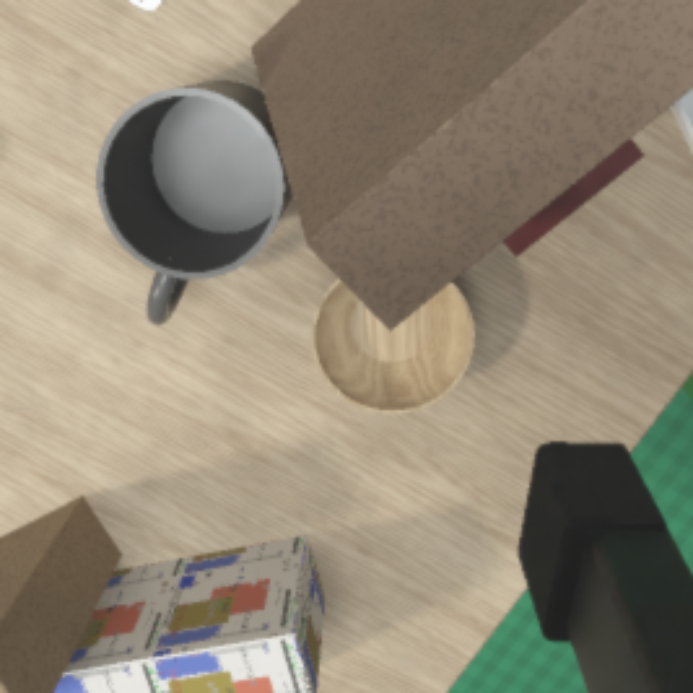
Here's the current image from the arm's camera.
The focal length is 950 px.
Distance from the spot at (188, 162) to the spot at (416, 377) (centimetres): 16.6
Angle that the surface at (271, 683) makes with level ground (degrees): 0
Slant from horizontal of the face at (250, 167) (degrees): 0
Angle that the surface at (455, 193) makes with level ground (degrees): 15
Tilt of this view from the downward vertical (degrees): 17
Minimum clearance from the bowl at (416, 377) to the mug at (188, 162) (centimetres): 4.2
